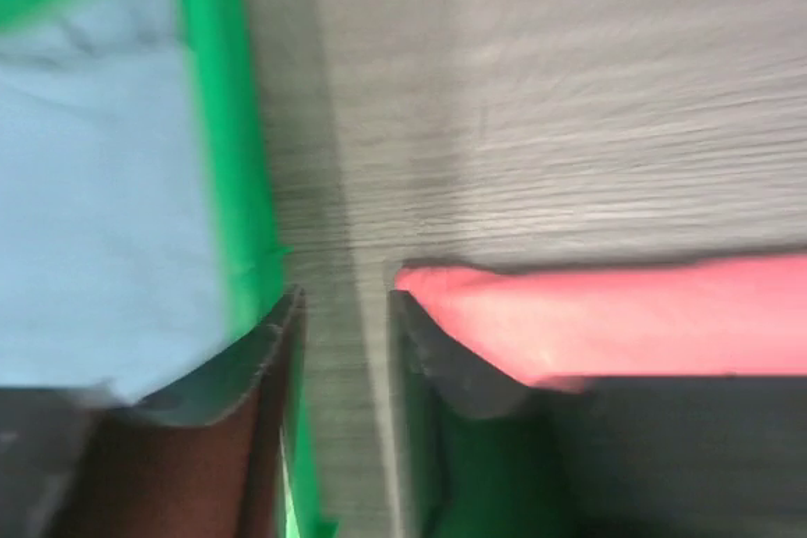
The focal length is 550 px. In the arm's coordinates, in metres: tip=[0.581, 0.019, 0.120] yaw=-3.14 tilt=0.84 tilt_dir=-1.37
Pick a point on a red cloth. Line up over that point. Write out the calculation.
Red cloth: pixel (718, 317)
Going straight down, the gripper lands at: (396, 264)
Gap right in the image ≈ 0.127 m
Gap up in the image ≈ -0.018 m
Image right, in the arm's axes = (cos(yaw), sin(yaw)) = (cos(-3.14), sin(-3.14)) = (-1.000, -0.002)
Image up, in the arm's axes = (-sin(yaw), cos(yaw)) = (0.002, -1.000)
Move = gap right * image right + gap up * image up = 0.127 * (-1.000, -0.002) + (-0.018) * (0.002, -1.000) = (-0.127, 0.018) m
Goal = tip + move = (0.581, 0.019) + (-0.127, 0.018) = (0.454, 0.037) m
Length of the move = sqrt((-0.127)^2 + 0.018^2) = 0.128 m
Already lined up (within 0.02 m)? 0.128 >= 0.02, so no
